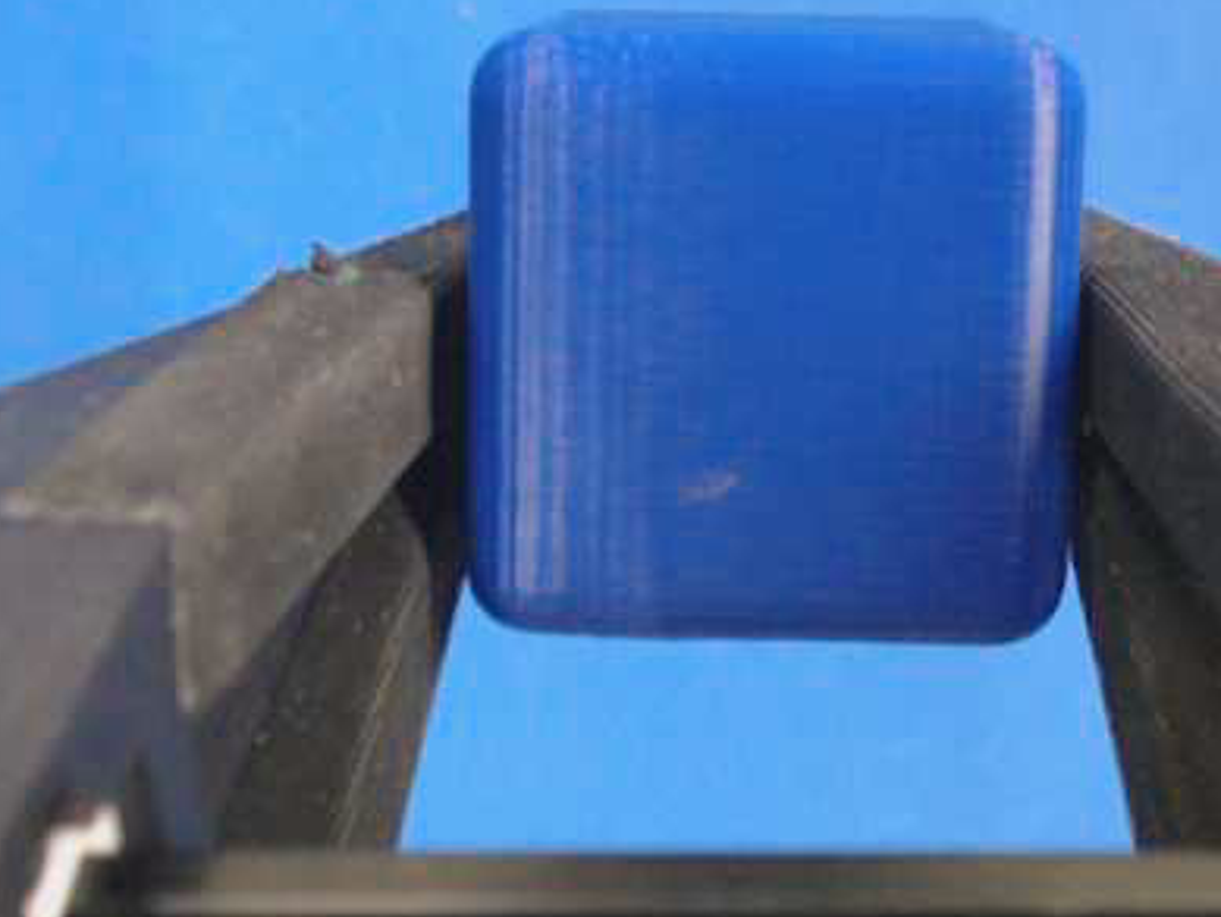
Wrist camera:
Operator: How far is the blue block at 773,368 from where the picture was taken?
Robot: Approx. 5.1 inches.
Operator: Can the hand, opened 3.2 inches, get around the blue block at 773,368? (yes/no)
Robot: Yes.
